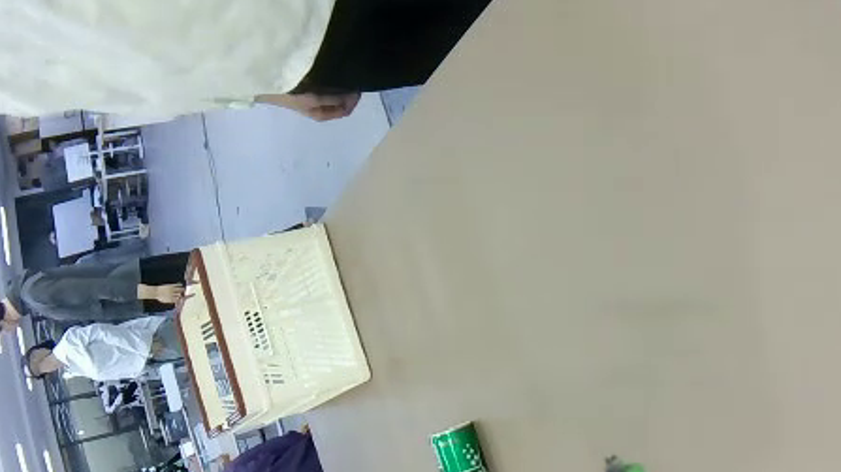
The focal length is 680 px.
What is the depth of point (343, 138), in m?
3.154
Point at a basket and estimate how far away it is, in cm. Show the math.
Location: (268, 330)
Edge pixels: (242, 241), (294, 412)
Apparent span = √((294 − 242)² + (412 − 241)²) = 179 px
True span ≈ 26.3 cm
Depth = focal length × true span / apparent span = 680 × 26.3 / 179 = 99.9 cm
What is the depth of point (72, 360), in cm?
334.2
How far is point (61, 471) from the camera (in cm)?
611.9
